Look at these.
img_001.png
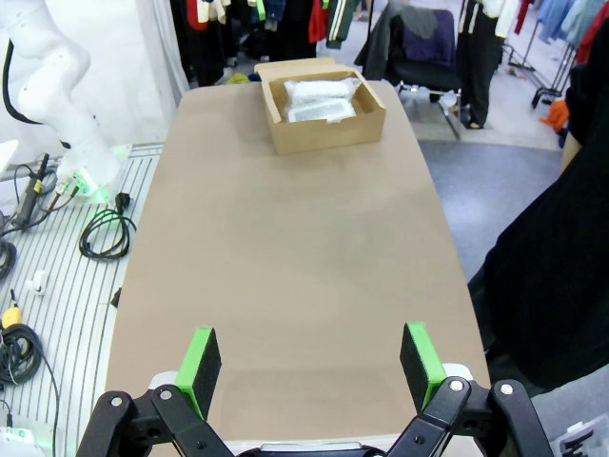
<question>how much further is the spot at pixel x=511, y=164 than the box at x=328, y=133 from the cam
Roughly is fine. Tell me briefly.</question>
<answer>About 136 centimetres further away.</answer>
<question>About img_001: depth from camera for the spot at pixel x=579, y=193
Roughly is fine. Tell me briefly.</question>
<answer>About 40 centimetres.</answer>
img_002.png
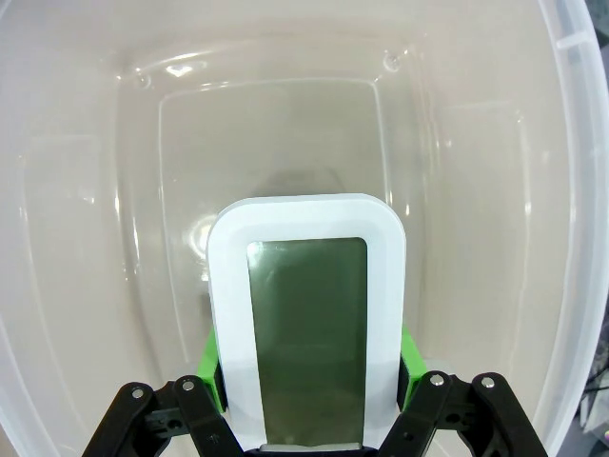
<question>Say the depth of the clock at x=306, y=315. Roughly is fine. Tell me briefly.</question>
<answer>11 centimetres.</answer>
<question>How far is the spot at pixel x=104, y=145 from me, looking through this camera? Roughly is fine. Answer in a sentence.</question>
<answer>Its depth is about 16 centimetres.</answer>
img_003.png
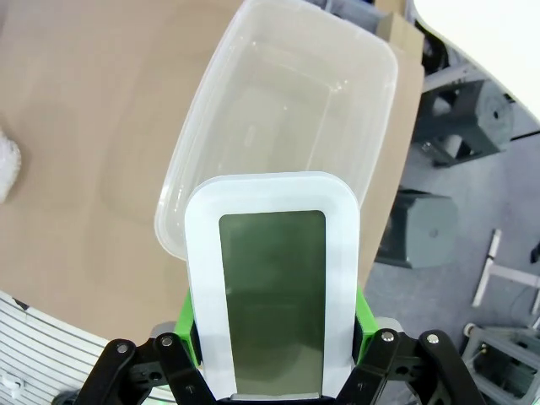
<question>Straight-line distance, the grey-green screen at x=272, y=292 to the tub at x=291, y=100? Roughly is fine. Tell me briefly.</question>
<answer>Roughly 36 centimetres.</answer>
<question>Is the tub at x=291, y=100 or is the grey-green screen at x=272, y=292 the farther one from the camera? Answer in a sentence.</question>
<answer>I'd go with the tub.</answer>
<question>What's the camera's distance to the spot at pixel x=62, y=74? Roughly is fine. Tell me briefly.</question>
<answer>About 35 centimetres.</answer>
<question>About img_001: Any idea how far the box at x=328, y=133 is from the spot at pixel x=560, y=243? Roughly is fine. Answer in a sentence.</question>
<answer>They're about 50 centimetres apart.</answer>
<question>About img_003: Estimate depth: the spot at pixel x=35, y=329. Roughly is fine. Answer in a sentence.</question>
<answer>It's 49 centimetres away.</answer>
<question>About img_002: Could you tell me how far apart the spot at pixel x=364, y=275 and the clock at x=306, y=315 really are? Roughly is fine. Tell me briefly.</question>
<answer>~2 centimetres</answer>
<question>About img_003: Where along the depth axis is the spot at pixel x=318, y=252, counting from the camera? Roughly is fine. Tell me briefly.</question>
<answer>11 centimetres from the camera.</answer>
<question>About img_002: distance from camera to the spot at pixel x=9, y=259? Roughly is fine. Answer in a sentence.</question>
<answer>Its depth is about 17 centimetres.</answer>
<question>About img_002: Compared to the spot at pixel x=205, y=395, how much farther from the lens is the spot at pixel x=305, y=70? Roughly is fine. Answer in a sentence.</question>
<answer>It's 7 centimetres deeper.</answer>
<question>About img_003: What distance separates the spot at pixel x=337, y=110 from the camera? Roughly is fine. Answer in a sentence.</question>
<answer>That's 43 centimetres.</answer>
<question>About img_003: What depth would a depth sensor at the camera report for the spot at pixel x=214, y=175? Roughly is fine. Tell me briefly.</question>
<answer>Roughly 41 centimetres from the viewpoint.</answer>
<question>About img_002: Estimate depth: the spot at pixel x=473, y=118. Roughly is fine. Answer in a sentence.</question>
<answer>Its depth is about 14 centimetres.</answer>
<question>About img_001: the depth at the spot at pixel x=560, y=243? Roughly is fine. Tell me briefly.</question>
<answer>Looks like 44 centimetres.</answer>
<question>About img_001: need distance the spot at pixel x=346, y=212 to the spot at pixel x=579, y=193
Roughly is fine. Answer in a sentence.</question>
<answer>It comes to 41 centimetres.</answer>
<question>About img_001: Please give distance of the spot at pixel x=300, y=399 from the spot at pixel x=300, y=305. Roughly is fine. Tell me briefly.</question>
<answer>Around 15 centimetres.</answer>
